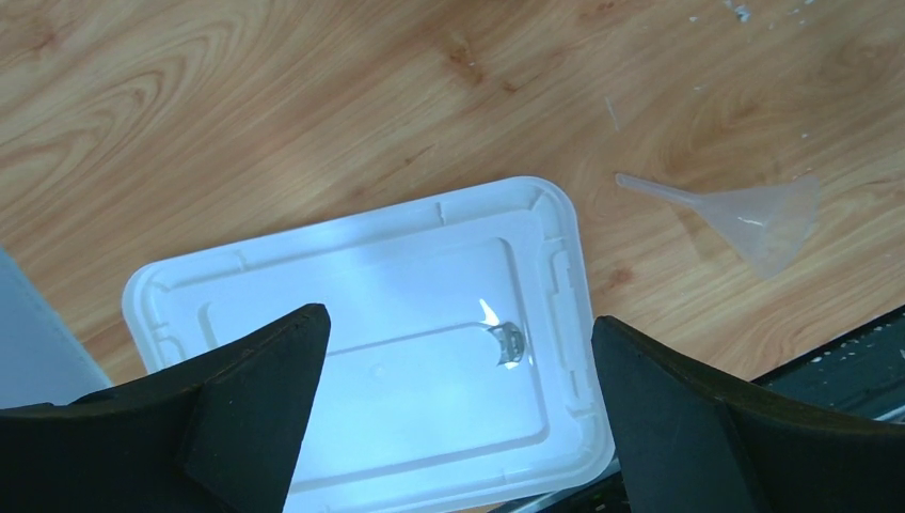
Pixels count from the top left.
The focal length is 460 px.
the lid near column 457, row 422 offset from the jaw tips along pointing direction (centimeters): 4.1
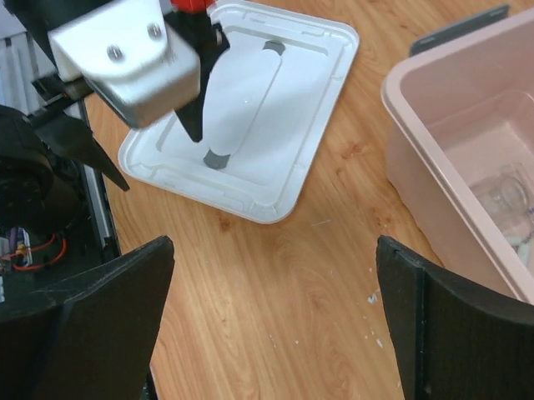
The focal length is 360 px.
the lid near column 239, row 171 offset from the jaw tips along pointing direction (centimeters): 20.9
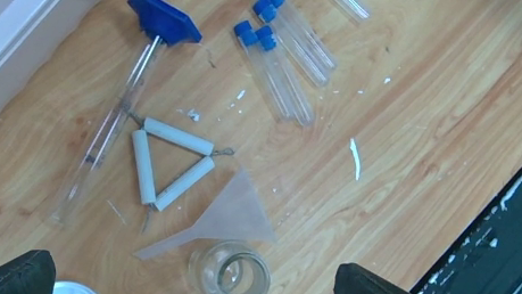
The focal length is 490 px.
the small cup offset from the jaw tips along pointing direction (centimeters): 8.2
